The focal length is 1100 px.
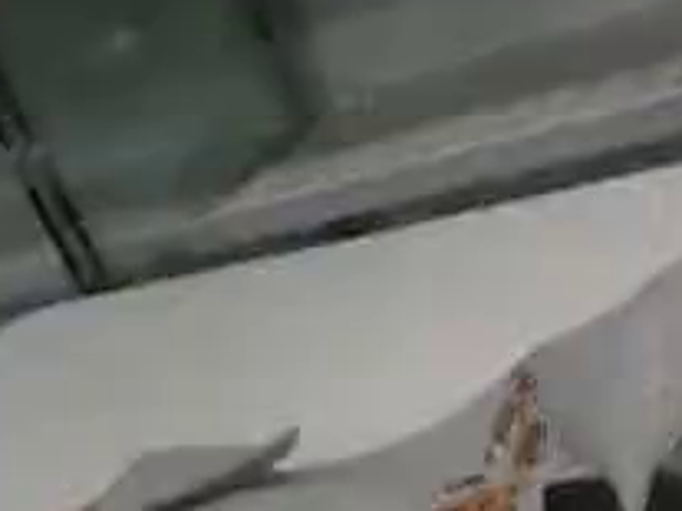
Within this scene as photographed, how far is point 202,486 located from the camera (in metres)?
0.434

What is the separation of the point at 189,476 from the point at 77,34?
3.045ft

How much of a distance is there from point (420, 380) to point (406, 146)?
77.0 centimetres

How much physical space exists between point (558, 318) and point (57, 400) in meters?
0.325

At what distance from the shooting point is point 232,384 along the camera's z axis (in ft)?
1.856

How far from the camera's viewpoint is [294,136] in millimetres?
1528

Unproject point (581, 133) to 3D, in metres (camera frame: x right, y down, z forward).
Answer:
(0.224, -0.114, 1.003)

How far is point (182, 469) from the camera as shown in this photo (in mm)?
447

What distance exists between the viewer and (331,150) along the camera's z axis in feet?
4.465

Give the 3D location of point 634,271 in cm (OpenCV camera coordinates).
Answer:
(13.0, 0.7, 47.2)

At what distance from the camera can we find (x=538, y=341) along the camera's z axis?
45.2cm

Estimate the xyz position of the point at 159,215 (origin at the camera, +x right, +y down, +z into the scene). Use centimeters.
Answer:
(-19.7, -4.5, 133.1)

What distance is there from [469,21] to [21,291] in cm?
65.5

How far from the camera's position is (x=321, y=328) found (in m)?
0.588

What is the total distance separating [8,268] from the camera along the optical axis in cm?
149.9

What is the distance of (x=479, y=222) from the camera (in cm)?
63.5
